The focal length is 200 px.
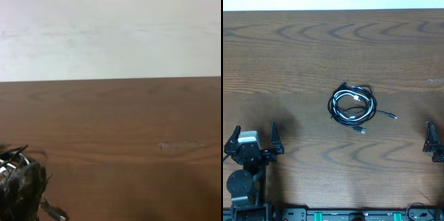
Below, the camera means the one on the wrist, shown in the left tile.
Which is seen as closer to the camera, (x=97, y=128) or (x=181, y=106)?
(x=97, y=128)

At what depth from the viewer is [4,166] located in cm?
34.6

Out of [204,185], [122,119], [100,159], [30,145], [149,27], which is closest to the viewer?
[204,185]

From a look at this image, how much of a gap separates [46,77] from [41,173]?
0.606m

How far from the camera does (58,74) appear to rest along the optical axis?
0.652m

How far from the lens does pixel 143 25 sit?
20.85 inches

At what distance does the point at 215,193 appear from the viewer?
0.823 feet

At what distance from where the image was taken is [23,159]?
34.9 centimetres

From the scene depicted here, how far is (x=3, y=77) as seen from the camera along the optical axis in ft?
2.279

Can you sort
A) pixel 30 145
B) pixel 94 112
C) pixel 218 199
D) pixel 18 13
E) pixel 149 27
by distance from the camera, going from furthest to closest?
pixel 18 13 → pixel 149 27 → pixel 94 112 → pixel 30 145 → pixel 218 199

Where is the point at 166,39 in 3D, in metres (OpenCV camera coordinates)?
(0.155, -0.198, 0.537)

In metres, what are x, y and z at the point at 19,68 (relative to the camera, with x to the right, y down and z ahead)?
(-0.278, -0.133, 0.665)

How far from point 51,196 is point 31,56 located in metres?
0.471

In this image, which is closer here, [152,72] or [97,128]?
[97,128]

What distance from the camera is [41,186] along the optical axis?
9.7cm

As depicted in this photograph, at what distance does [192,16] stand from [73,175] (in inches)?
18.65

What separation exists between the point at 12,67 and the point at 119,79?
1.111ft

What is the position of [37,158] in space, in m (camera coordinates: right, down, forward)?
(-0.123, 0.083, 0.364)

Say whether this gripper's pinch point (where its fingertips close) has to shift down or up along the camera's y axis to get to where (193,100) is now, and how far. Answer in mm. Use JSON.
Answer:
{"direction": "up", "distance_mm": 59}

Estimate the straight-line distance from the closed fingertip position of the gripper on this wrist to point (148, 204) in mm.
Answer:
189

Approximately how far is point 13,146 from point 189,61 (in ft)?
1.591

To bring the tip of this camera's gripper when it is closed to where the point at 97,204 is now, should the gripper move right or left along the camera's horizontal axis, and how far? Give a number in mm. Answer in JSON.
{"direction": "left", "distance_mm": 30}

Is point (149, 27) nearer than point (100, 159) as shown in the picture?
No

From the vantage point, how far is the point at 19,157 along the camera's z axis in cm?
35.7

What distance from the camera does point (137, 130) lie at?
0.391 meters

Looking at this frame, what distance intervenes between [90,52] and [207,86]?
1.144 ft

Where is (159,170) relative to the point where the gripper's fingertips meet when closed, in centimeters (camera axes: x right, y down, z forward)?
(6.1, 5.9, 20.6)
